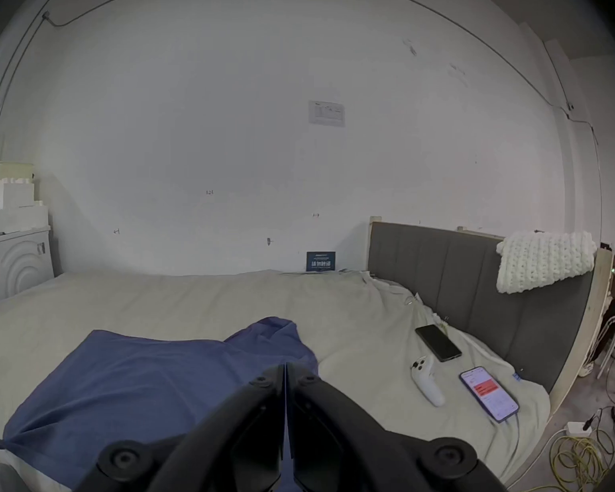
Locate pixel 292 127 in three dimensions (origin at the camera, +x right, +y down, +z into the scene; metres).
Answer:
(-0.077, -0.689, 1.209)

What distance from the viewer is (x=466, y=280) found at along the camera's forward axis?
558mm

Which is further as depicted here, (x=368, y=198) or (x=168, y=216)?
(x=368, y=198)

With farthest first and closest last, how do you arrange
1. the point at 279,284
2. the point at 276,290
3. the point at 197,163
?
the point at 197,163 → the point at 279,284 → the point at 276,290

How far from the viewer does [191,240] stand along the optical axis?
3.886 feet

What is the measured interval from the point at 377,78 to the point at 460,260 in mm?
1360

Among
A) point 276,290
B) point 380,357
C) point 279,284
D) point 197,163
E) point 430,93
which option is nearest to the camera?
point 380,357

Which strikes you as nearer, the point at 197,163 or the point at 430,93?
the point at 197,163

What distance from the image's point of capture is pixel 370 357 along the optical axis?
48.1 cm

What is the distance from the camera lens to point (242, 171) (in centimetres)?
119.4

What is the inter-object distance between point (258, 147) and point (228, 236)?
1.745 ft

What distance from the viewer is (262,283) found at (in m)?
1.02

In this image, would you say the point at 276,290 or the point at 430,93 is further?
the point at 430,93

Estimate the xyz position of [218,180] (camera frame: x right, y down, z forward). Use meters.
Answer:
(-0.489, -0.374, 1.175)

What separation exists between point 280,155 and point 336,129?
379 mm

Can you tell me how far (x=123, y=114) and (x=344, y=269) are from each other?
1731 millimetres

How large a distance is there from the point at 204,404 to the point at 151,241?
115.5 cm

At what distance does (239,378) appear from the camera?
0.38 metres

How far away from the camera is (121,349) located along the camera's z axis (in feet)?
1.32

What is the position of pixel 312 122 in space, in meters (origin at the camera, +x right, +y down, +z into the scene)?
(0.039, -0.735, 1.225)

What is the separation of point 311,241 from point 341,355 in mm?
880

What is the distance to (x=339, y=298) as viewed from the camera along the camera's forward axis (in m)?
0.84

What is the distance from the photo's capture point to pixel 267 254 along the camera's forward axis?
1.28 metres
